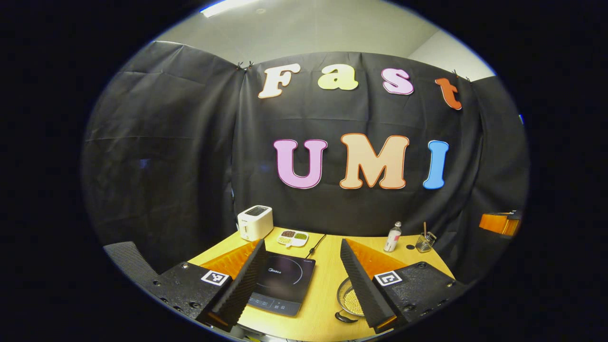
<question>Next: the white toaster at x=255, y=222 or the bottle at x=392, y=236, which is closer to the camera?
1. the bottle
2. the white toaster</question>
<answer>1</answer>
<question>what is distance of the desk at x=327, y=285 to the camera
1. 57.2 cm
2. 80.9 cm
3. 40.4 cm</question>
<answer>3</answer>
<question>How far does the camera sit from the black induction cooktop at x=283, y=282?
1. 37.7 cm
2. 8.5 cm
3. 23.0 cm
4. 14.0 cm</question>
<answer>1</answer>
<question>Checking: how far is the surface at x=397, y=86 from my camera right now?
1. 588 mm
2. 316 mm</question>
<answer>1</answer>
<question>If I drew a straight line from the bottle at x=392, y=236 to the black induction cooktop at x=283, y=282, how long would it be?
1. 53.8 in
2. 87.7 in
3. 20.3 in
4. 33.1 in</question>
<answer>3</answer>
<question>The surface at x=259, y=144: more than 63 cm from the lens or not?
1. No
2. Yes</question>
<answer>2</answer>
